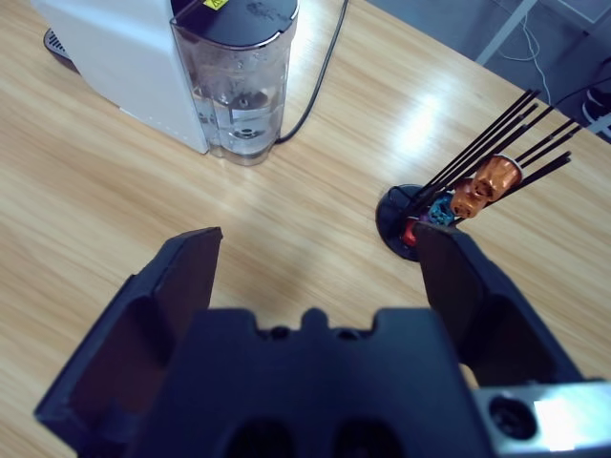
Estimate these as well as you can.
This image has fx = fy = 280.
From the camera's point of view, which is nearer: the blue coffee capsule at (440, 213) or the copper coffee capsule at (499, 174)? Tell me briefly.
the copper coffee capsule

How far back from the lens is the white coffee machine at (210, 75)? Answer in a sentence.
The camera is 9.4 inches from the white coffee machine at (210, 75).

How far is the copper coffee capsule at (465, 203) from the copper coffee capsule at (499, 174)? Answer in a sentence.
I get 1.5 inches.

